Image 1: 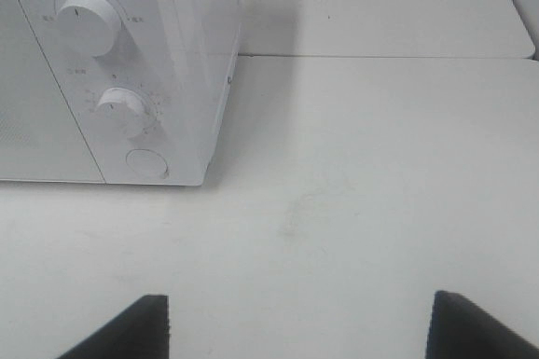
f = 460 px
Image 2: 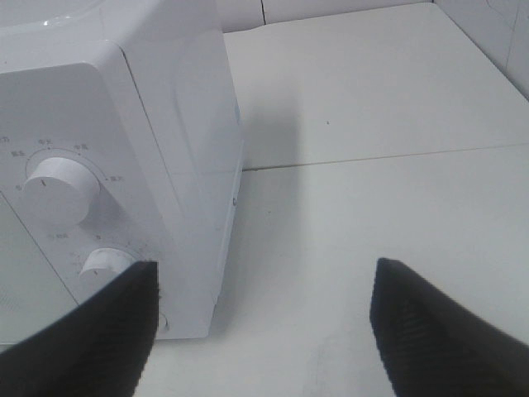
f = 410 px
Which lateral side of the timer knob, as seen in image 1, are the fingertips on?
Right.
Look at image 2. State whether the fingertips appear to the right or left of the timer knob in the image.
Right.
